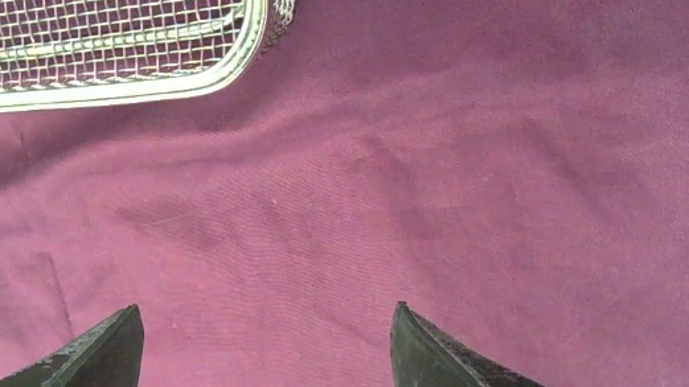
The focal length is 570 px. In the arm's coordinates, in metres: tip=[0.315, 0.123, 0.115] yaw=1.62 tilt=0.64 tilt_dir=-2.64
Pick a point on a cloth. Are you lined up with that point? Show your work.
Cloth: pixel (512, 148)
Where the gripper would land, going straight down: (340, 222)
Gap right in the image ≈ 0.065 m
Gap up in the image ≈ 0.034 m
Image right, in the arm's axes = (cos(yaw), sin(yaw)) = (cos(1.62), sin(1.62)) = (-0.049, 0.999)
Image up, in the arm's axes = (-sin(yaw), cos(yaw)) = (-0.999, -0.049)
Move = gap right × image right + gap up × image up = 0.065 × (-0.049, 0.999) + 0.034 × (-0.999, -0.049) = (-0.037, 0.063) m
New position = tip + move = (0.315, 0.123) + (-0.037, 0.063) = (0.278, 0.186) m
Length of the move = √((-0.037)² + 0.063²) = 0.073 m
Lined up (within 0.02 m)? 0.073 ≥ 0.02, so no
